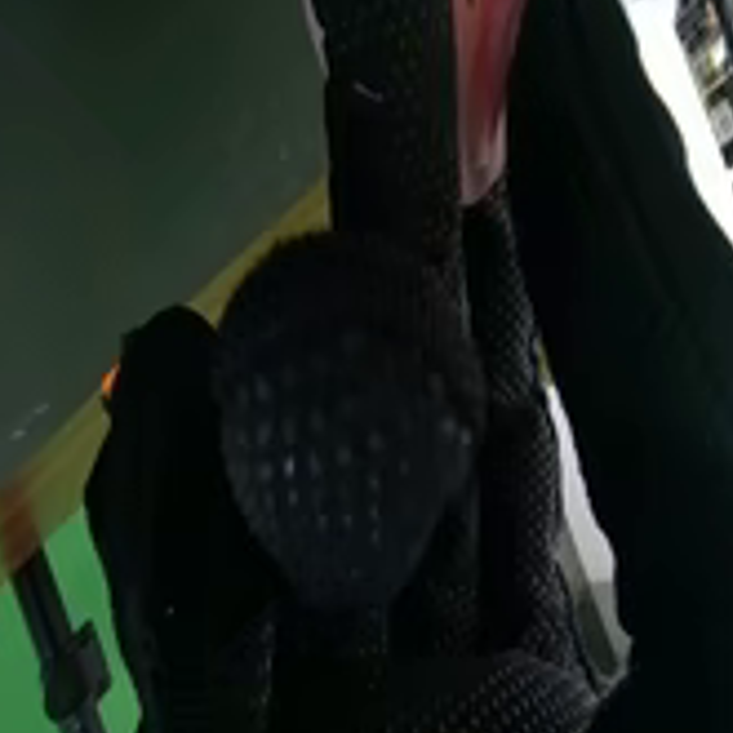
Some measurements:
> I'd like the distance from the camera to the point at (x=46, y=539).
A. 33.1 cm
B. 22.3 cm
A
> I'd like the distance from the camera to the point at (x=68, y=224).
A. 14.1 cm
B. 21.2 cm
A
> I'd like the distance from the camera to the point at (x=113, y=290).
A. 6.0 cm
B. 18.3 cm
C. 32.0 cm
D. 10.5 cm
B
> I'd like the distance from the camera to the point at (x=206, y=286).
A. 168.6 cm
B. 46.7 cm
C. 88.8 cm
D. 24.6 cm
D
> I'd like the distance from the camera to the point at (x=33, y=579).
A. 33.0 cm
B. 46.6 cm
A
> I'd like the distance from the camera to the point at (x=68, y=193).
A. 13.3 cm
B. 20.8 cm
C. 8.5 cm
A
